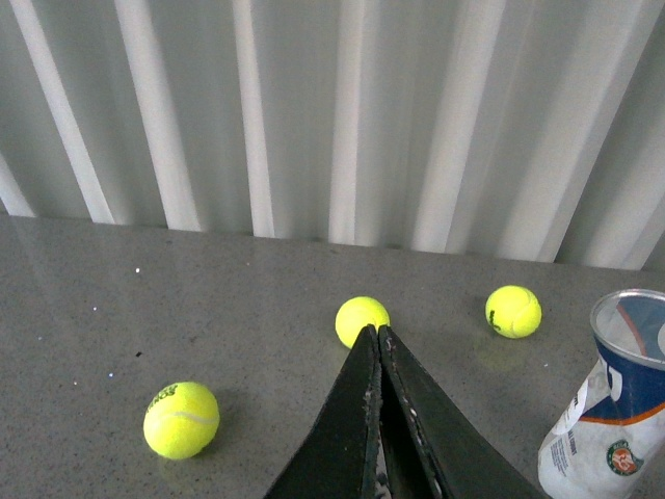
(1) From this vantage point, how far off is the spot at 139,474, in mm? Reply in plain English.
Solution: The range from the camera to the spot at 139,474 is 385 mm.
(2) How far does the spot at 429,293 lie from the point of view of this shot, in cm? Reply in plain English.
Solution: The z-distance from the camera to the spot at 429,293 is 63.6 cm.
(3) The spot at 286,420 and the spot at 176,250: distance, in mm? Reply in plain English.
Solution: distance from the spot at 286,420 to the spot at 176,250 is roughly 385 mm
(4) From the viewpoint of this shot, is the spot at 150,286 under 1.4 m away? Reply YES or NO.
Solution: YES.
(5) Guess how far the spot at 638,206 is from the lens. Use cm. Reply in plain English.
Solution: Looking through the camera, the spot at 638,206 is about 63.6 cm away.
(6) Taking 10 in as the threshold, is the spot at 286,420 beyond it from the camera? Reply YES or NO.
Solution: YES.
